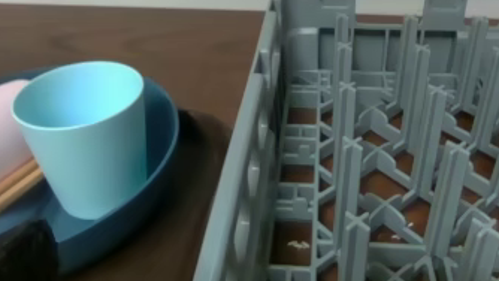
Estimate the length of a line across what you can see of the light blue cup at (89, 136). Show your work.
True span ≈ 6.5 cm
Endpoints: (38, 162), (142, 110)
Apparent span = √((142 − 38)² + (162 − 110)²) = 116 px
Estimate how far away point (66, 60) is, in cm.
51.5
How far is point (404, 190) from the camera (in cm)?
33.7
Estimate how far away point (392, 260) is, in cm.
27.3
